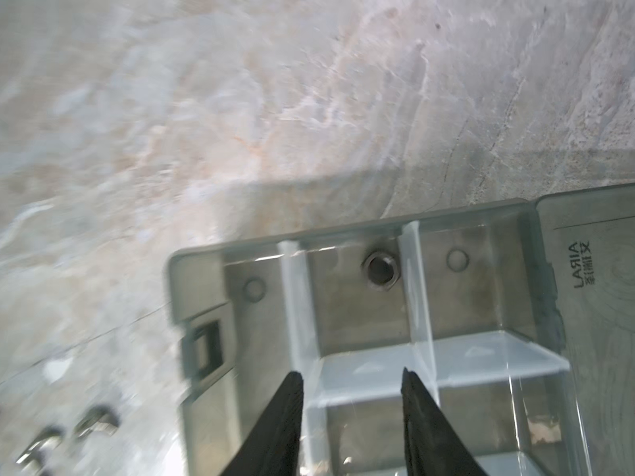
In this image, the depth of the point at (387, 74) is roughly 0.187 meters.
In this image, the depth of the point at (474, 34) is roughly 0.183 meters.
In this image, the depth of the point at (505, 446) is roughly 0.165 meters.
In this image, the depth of the point at (283, 18) is roughly 0.197 meters.
In this image, the depth of the point at (449, 163) is roughly 0.179 meters.
